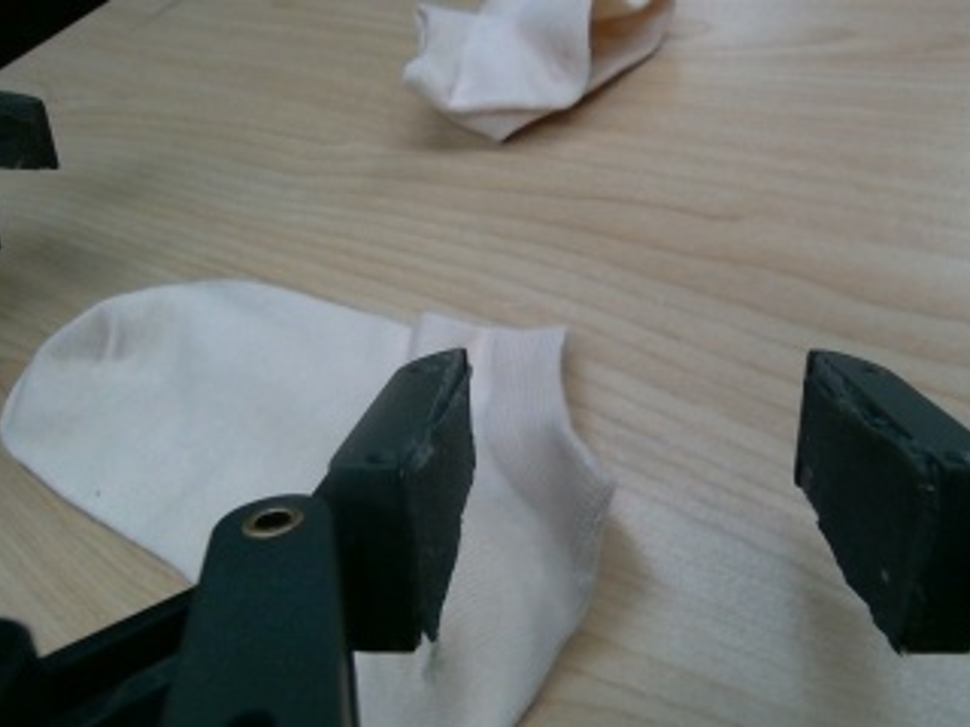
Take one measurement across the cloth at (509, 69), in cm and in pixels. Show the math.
Real size: about 7.5 cm
Edge pixels: (407, 69), (625, 69)
Apparent size = 625 - 407 = 218 px
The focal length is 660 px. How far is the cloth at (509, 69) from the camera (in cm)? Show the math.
Depth = focal length * real size / apparent size = 660 * 7.5 / 218 = 22.7 cm
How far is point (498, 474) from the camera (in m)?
0.141
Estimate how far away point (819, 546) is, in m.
0.122
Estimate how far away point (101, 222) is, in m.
0.256
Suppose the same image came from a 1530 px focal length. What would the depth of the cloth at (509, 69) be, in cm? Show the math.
Depth = focal length * real size / apparent size = 1530 * 7.5 / 218 = 52.6 cm
